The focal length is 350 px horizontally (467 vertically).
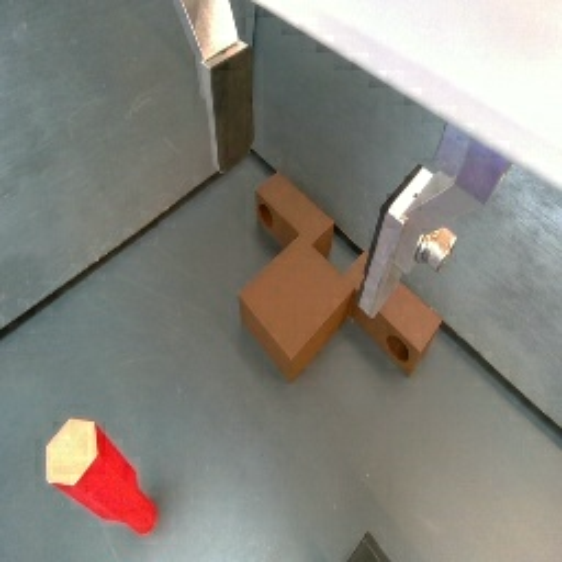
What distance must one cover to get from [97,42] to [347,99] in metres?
0.233

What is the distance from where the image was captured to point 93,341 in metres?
0.282

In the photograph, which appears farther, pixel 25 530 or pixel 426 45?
pixel 25 530

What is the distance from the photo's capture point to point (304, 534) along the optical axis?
0.217 metres

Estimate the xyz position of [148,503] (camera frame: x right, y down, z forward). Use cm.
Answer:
(-7.6, 10.0, 20.6)

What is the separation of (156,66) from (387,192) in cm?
23.8

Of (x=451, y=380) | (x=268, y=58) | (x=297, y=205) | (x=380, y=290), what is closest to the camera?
(x=380, y=290)

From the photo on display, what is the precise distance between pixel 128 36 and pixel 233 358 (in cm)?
24.6

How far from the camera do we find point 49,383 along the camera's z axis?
0.265 metres

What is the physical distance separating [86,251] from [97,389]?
10.1 cm

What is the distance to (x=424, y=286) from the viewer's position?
0.289 meters

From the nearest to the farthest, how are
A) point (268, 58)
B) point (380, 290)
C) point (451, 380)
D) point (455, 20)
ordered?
1. point (455, 20)
2. point (380, 290)
3. point (451, 380)
4. point (268, 58)

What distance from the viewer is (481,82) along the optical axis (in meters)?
0.062

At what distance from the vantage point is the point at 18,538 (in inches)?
8.52

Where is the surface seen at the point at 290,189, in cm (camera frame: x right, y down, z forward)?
(1.5, -6.6, 32.3)

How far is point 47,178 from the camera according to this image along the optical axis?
0.953 ft

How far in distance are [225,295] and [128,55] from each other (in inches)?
7.59

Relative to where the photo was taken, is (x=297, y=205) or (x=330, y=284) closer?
(x=330, y=284)

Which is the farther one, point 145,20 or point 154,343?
point 145,20

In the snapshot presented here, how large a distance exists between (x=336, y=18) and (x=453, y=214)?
0.054 metres

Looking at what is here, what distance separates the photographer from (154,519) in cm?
21.8

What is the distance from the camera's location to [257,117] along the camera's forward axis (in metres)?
0.383

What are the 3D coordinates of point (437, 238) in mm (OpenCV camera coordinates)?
(54, -11, 112)
